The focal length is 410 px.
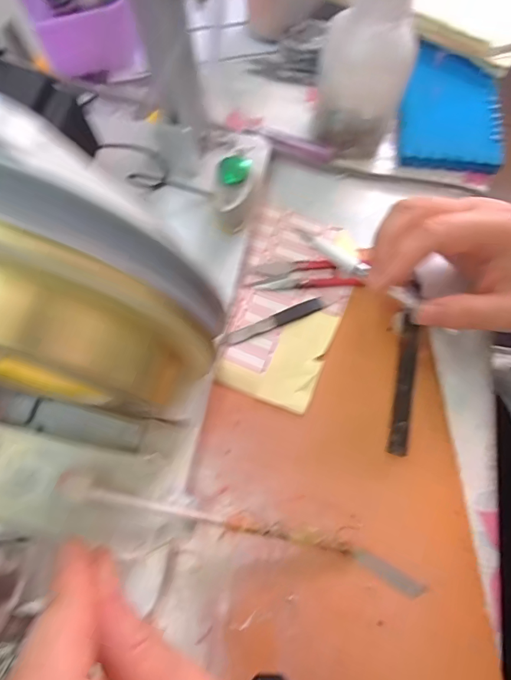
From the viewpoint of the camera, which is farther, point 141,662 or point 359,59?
point 359,59

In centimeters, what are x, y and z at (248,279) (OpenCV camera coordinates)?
(-0.5, -4.6, 31.0)

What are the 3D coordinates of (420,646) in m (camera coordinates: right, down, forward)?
(0.090, 0.168, 0.226)

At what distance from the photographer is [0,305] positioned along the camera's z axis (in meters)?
0.096

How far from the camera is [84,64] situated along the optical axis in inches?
14.51

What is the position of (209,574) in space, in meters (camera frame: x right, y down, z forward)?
(-0.027, 0.136, 0.239)

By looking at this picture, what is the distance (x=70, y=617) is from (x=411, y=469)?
21.0 cm

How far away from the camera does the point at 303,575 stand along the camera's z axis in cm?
23.8

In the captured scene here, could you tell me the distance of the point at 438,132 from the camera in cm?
34.5

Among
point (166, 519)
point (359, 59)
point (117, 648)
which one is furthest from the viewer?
point (359, 59)

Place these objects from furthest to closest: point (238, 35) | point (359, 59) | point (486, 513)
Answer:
point (238, 35), point (359, 59), point (486, 513)

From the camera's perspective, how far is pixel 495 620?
0.753ft

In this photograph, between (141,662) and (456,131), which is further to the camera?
(456,131)

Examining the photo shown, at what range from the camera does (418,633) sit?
0.228 meters

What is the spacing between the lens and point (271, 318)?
29.6cm

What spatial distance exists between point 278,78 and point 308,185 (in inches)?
5.05

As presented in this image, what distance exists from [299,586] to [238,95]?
397mm

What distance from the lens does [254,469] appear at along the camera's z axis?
263 millimetres

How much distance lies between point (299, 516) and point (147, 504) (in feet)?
0.297

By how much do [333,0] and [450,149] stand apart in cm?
19.1

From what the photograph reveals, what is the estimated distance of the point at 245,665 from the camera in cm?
22.7

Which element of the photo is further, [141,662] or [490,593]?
[490,593]

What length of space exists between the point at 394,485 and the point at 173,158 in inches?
11.23
